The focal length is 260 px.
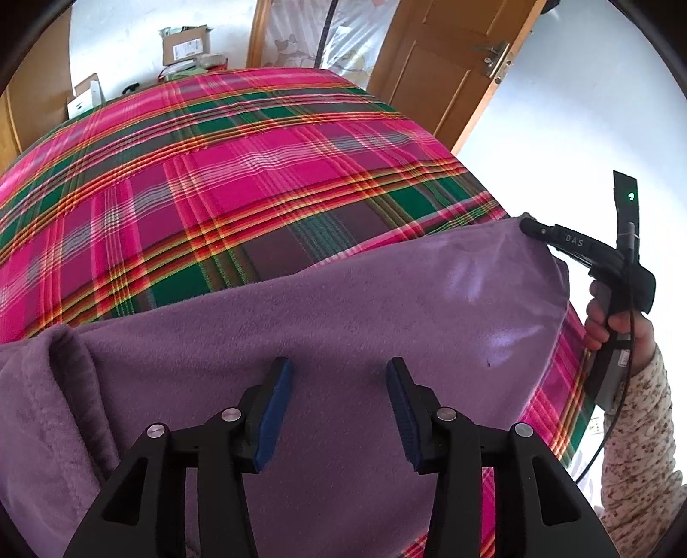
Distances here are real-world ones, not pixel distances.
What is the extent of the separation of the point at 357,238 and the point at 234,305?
0.101 metres

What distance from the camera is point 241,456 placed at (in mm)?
61

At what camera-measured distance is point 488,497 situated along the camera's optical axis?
11.3 centimetres

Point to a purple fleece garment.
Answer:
[343,326]

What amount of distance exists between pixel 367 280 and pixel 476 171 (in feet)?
4.271

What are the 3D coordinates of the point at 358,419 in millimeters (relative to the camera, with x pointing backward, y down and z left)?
(-116, 59, -8)

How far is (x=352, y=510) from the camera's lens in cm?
9.4

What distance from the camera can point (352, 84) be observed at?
392 mm

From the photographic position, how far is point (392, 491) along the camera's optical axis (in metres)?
0.102

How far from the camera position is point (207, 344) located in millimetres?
110

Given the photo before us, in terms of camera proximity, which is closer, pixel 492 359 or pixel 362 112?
pixel 492 359

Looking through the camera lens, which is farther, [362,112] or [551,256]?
[362,112]

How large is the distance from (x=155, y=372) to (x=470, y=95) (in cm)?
113.2

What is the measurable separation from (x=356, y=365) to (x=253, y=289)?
0.063 m

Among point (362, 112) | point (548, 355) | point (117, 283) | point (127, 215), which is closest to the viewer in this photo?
point (117, 283)

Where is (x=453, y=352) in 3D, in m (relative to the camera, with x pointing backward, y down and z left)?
(-0.145, 0.034, -0.066)

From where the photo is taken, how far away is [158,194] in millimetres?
162

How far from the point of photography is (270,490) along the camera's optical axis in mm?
91
